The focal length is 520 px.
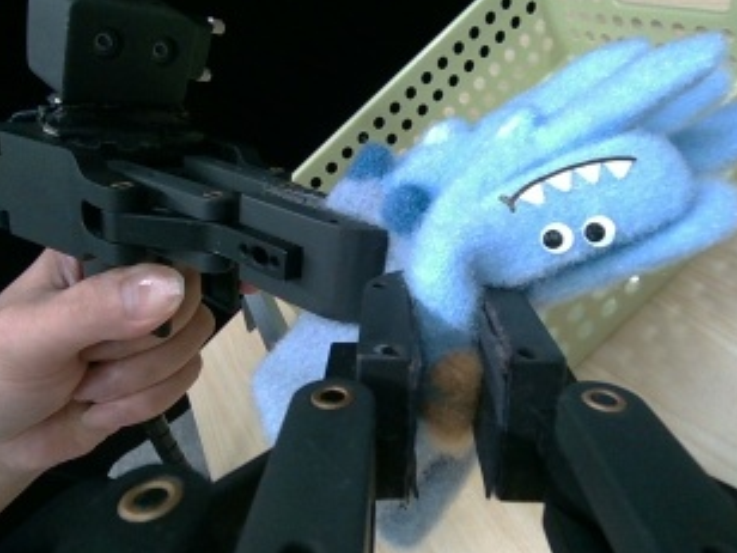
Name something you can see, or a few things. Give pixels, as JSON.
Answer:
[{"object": "green basket", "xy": [546, 61]}]

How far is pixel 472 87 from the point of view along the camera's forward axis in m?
0.375

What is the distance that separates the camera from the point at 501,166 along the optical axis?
0.288 ft

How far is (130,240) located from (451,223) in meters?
0.086

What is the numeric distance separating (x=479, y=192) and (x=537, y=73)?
0.348m

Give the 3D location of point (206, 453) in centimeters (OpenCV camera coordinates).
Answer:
(-11.6, 12.8, 37.9)

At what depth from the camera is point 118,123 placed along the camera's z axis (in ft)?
0.562

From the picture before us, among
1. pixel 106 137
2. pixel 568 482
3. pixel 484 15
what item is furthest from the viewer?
pixel 484 15

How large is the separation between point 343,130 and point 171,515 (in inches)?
12.89

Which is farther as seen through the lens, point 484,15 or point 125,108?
point 484,15

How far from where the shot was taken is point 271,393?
104 millimetres

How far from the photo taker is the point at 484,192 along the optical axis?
0.089 metres

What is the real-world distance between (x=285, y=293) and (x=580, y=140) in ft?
0.250

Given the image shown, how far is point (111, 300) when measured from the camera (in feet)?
0.485

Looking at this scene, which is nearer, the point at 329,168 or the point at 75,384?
the point at 75,384

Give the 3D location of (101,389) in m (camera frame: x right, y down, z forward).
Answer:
(-0.092, 0.039, 0.183)

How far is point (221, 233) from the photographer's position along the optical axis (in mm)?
130

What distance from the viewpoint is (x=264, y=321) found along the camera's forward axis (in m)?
0.285
